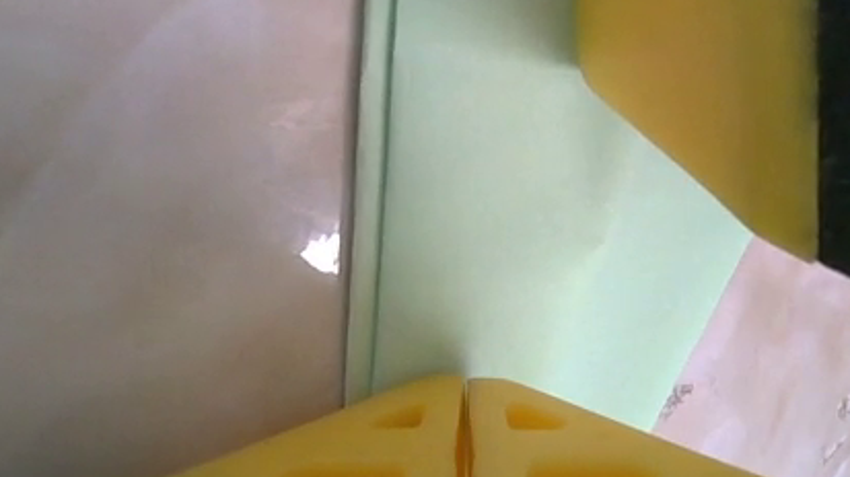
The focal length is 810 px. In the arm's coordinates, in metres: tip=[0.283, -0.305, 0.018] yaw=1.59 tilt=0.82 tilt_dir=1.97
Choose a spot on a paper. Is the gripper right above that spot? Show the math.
Paper: pixel (552, 258)
Where the gripper would land: (445, 403)
Error right in the image ≈ 0.018 m
Error up in the image ≈ 0.015 m
Image right, in the arm's axes = (cos(yaw), sin(yaw)) = (cos(1.59), sin(1.59)) = (-0.019, 1.000)
Image up, in the arm's axes = (-sin(yaw), cos(yaw)) = (-1.000, -0.019)
Move = error right × image right + error up × image up = 0.018 × (-0.019, 1.000) + 0.015 × (-1.000, -0.019) = (-0.015, 0.018) m
New position = tip + move = (0.283, -0.305) + (-0.015, 0.018) = (0.268, -0.287) m
Distance to move = √((-0.015)² + 0.018²) = 0.023 m
Lined up (within 0.02 m)? 0.023 ≥ 0.02, so no
